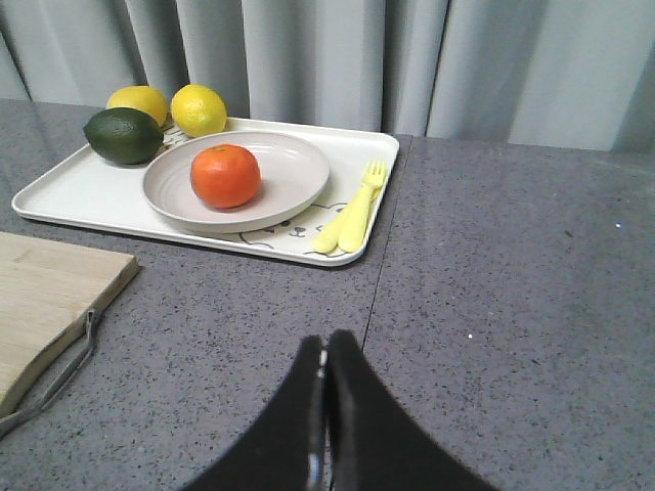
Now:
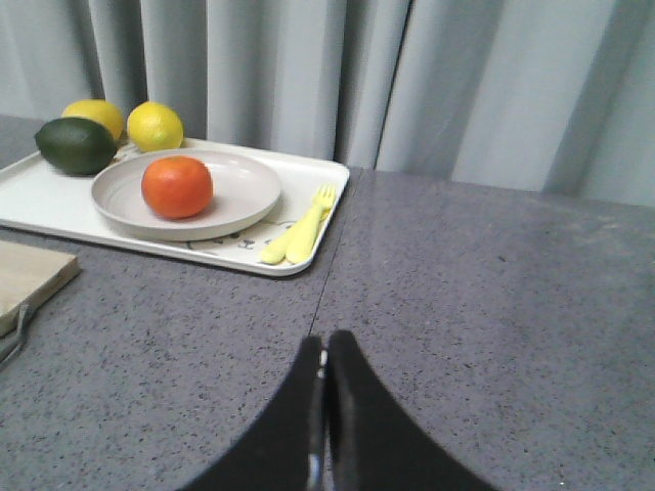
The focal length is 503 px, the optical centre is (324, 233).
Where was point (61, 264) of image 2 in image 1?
[122, 265]
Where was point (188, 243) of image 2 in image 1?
[241, 234]
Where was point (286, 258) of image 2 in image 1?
[338, 246]
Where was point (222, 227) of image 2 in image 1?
[272, 217]
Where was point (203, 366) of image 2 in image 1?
[264, 368]
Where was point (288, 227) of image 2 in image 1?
[338, 210]
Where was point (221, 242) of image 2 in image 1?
[273, 231]
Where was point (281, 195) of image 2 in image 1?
[330, 177]
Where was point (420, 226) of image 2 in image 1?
[477, 200]
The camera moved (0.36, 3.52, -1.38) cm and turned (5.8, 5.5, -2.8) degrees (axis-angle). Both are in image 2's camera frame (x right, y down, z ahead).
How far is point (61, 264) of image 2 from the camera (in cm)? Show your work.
In image 1: (122, 265)
Lens distortion: small
With the camera's turn undone = (122, 265) rotated by (-5.8, -5.5, 2.8) degrees = (58, 308)
Disparity in y = 308 - 264 = 44 px
Pixels from centre = 308 - 233 = 75 px
Depth = (focal length × move down - pixels from centre × move ahead) / disparity = (503 × 3.52 - 75 × (-1.38)) / 44 = (1770.56 - (-103.5)) / 44 = 1874.06 / 44 = 42.6 cm
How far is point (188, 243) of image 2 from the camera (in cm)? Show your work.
In image 1: (241, 234)
Lens distortion: small
With the camera's turn undone = (241, 234) rotated by (-5.8, -5.5, 2.8) degrees = (189, 280)
Disparity in y = 280 - 243 = 37 px
Pixels from centre = 280 - 233 = 47 px
Depth = (focal length × move down - pixels from centre × move ahead) / disparity = (503 × 3.52 - 47 × (-1.38)) / 37 = (1770.56 - (-64.86)) / 37 = 1835.42 / 37 = 49.6 cm
